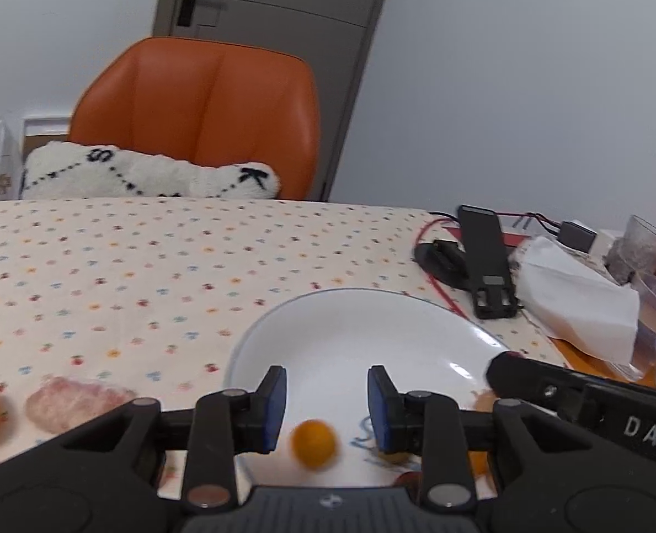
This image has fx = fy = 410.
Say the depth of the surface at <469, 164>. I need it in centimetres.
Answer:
Looks like 113.6 centimetres.
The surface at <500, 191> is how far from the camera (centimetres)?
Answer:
Maybe 103.6 centimetres.
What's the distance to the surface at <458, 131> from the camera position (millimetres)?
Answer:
The camera is 1169 millimetres from the surface at <458, 131>.
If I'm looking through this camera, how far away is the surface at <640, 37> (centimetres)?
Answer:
It's roughly 59.4 centimetres from the lens.
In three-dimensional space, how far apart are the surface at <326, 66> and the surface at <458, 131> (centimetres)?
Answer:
Somewhere around 71.6 centimetres.
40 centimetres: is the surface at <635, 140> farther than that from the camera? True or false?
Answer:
true
